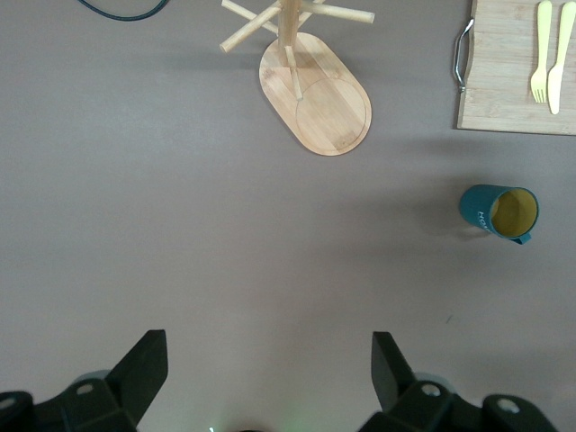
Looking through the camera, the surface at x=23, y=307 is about 634 mm away.
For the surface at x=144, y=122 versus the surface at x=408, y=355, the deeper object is the surface at x=408, y=355.
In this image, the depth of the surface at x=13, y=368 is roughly 654 mm.
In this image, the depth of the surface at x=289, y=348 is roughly 670 mm.
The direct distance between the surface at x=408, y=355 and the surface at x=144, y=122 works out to 652 mm.
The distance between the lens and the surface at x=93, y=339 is 651 mm.
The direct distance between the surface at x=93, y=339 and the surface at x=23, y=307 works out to 136 mm.
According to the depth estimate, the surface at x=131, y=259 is 628 mm from the camera.
